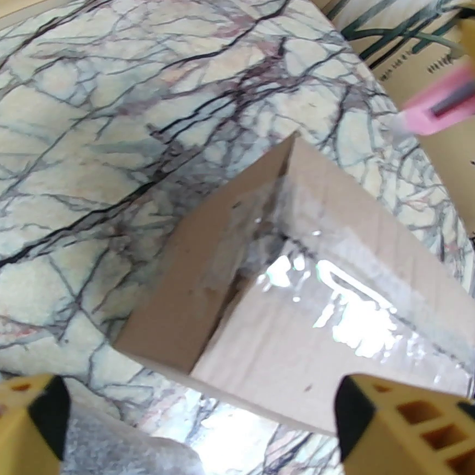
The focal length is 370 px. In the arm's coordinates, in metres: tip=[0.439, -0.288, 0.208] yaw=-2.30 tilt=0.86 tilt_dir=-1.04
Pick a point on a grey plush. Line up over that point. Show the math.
Grey plush: at (115, 465)
Spot straight below the gripper: (99, 352)
Error right in the image ≈ -0.007 m, after correcting for the viewing angle (in raw pixels, the point is right of the landing spot)
Error up in the image ≈ -0.058 m
Image right, in the arm's axes = (cos(yaw), sin(yaw)) = (cos(-2.30), sin(-2.30)) = (-0.666, -0.746)
Image up, in the arm's axes = (-sin(yaw), cos(yaw)) = (0.746, -0.666)
Move = error right × image right + error up × image up = -0.007 × (-0.666, -0.746) + (-0.058) × (0.746, -0.666) = (-0.039, 0.044) m
New position = tip + move = (0.439, -0.288) + (-0.039, 0.044) = (0.400, -0.244) m
Distance to move = √((-0.039)² + 0.044²) = 0.059 m
Lined up to begin with (within 0.02 m)? 0.059 ≥ 0.02, so no
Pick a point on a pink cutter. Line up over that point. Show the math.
Pink cutter: at (455, 97)
Spot straight below the gripper: (99, 352)
Error right in the image ≈ 0.122 m
Error up in the image ≈ 0.110 m
Image right, in the arm's axes = (cos(yaw), sin(yaw)) = (cos(-2.30), sin(-2.30)) = (-0.666, -0.746)
Image up, in the arm's axes = (-sin(yaw), cos(yaw)) = (0.746, -0.666)
Move = error right × image right + error up × image up = 0.122 × (-0.666, -0.746) + 0.110 × (0.746, -0.666) = (0.001, -0.164) m
New position = tip + move = (0.439, -0.288) + (0.001, -0.164) = (0.440, -0.452) m
Distance to move = √(0.001² + (-0.164)²) = 0.164 m
Lined up to begin with (within 0.02 m)? 0.164 ≥ 0.02, so no
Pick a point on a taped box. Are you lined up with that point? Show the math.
Taped box: at (292, 284)
Spot straight below the gripper: (99, 352)
Error right in the image ≈ 0.056 m
Error up in the image ≈ 0.034 m
Image right, in the arm's axes = (cos(yaw), sin(yaw)) = (cos(-2.30), sin(-2.30)) = (-0.666, -0.746)
Image up, in the arm's axes = (-sin(yaw), cos(yaw)) = (0.746, -0.666)
Move = error right × image right + error up × image up = 0.056 × (-0.666, -0.746) + 0.034 × (0.746, -0.666) = (-0.012, -0.064) m
New position = tip + move = (0.439, -0.288) + (-0.012, -0.064) = (0.427, -0.352) m
Distance to move = √((-0.012)² + (-0.064)²) = 0.065 m
Lined up (within 0.02 m)? 0.065 ≥ 0.02, so no
